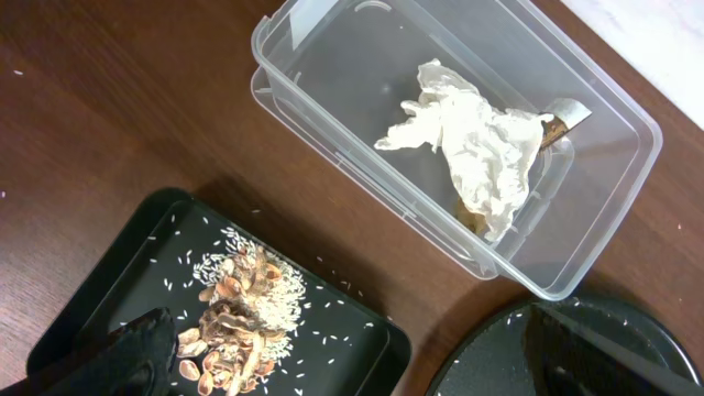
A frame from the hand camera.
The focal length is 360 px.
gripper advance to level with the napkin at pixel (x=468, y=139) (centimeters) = 24.9
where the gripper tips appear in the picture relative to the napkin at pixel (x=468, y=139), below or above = below
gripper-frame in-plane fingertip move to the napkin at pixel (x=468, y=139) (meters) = right: 0.106 and down: 0.023
